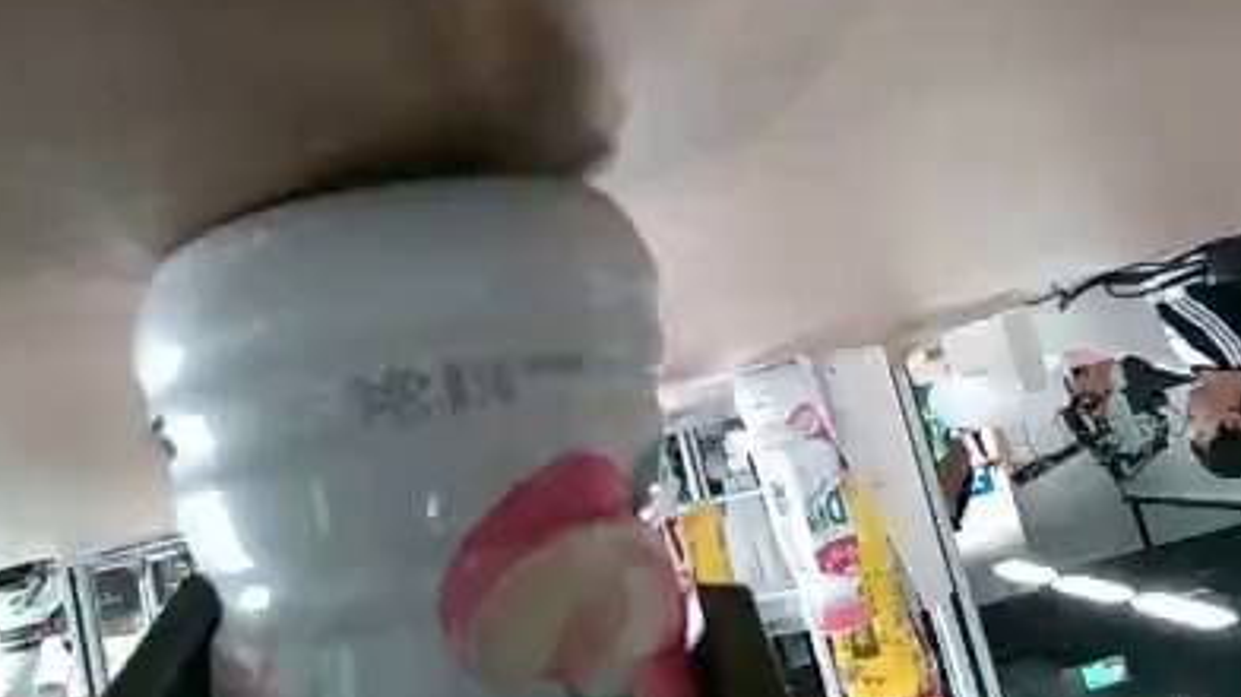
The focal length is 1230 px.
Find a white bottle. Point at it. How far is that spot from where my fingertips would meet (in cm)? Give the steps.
Where the fingertips would meet: pixel (472, 628), depth ~ 15.6 cm
White bottle: pixel (394, 378), depth ~ 11.3 cm
Forward = object depth - fingertip depth = 11.3 - 15.6 = -4.3 cm
Right of the fingertips ~ -0.5 cm
Down from the fingertips ~ -3.7 cm
Total distance = sqrt(forward**2 + right**2 + down**2) = sqrt((-4.3)**2 + (-0.5)**2 + (-3.7)**2) = 5.7 cm
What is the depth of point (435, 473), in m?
0.112
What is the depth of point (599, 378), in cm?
12.1
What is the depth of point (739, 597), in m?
0.139
